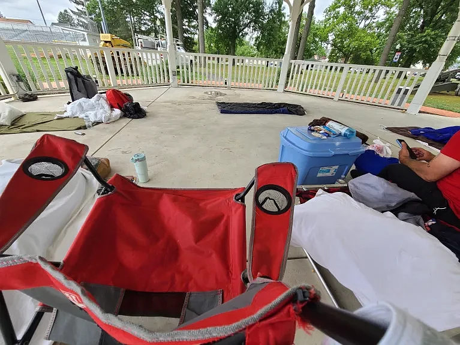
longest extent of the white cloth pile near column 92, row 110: 0.87 meters
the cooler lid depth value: 1.82 meters
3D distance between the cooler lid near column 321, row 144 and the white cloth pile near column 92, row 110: 3.02 meters
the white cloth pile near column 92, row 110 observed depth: 3.28 meters
